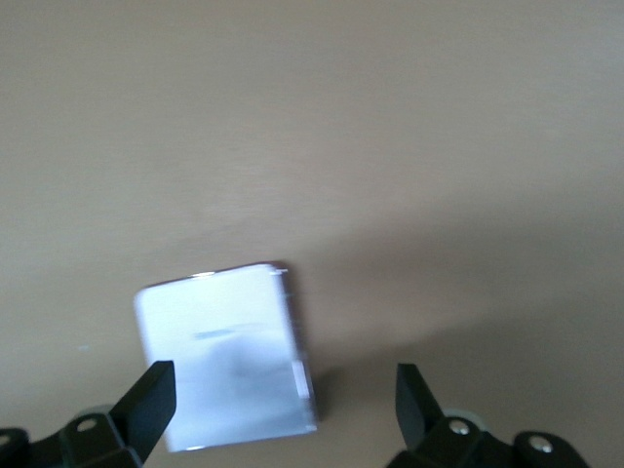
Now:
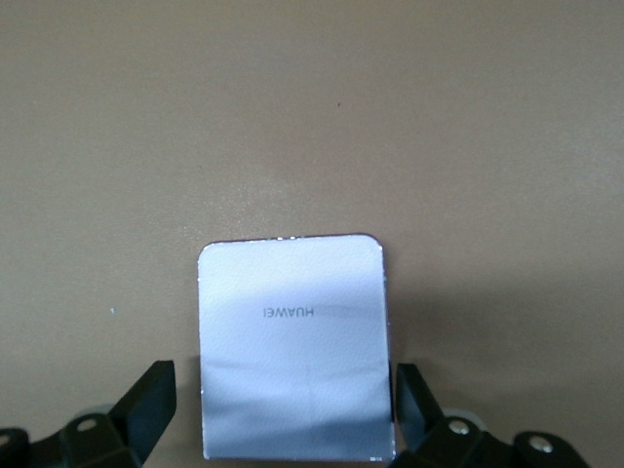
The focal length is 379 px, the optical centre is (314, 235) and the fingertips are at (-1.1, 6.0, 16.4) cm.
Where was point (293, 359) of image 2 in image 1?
[224, 369]
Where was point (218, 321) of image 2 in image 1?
[161, 348]
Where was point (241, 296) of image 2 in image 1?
[175, 327]
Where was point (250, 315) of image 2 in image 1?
[184, 340]
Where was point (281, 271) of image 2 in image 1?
[201, 303]
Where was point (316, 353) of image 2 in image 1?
[240, 362]
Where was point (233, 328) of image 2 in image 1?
[173, 352]
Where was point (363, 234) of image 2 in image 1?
[262, 263]
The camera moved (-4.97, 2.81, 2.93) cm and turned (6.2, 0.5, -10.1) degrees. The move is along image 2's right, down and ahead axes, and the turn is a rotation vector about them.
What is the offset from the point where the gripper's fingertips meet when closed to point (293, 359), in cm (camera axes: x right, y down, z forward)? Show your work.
Same point in image 1: (224, 369)
Lens distortion: small
With the camera's turn undone = (224, 369) rotated by (-6.2, -0.5, 10.1) degrees = (190, 398)
Disparity in x = 190 - 293 = -103 px
Pixels from centre = 190 - 314 = -124 px
Depth = (focal length · move right - pixels from centre · move ahead) / disparity = (379 · (-4.97) - (-124) · 2.93) / (-103) = (-1883.63 - (-363.32)) / (-103) = -1520.31 / (-103) = 14.8 cm
Right of the camera = (x - centre x) · depth / focal length = (293 - 314) · 14.8 / 379 = -0.8 cm
Down from the camera = (y - centre y) · depth / focal length = (359 - 235) · 14.8 / 379 = 4.8 cm
Offset = (right, down, depth) - fingertips = (-0.8, 4.8, 14.8) - (-1.1, 6.0, 16.4) = (0.3, -1.2, -1.6) cm
Between the fingers? maybe
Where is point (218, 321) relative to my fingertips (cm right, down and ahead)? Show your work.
Same point in image 1: (161, 348)
Lens distortion: small
With the camera's turn undone = (161, 348) rotated by (-6.2, -0.5, 10.1) degrees = (130, 364)
Disparity in x = 130 - 218 = -88 px
Pixels from centre = 130 - 314 = -184 px
Depth = (focal length · move right - pixels from centre · move ahead) / disparity = (379 · (-4.97) - (-184) · 2.93) / (-88) = (-1883.63 - (-539.12)) / (-88) = -1344.51 / (-88) = 15.3 cm
Right of the camera = (x - centre x) · depth / focal length = (218 - 314) · 15.3 / 379 = -3.9 cm
Down from the camera = (y - centre y) · depth / focal length = (321 - 235) · 15.3 / 379 = 3.5 cm
Offset = (right, down, depth) - fingertips = (-3.9, 3.5, 15.3) - (-1.1, 6.0, 16.4) = (-2.8, -2.5, -1.1) cm
Between the fingers? no
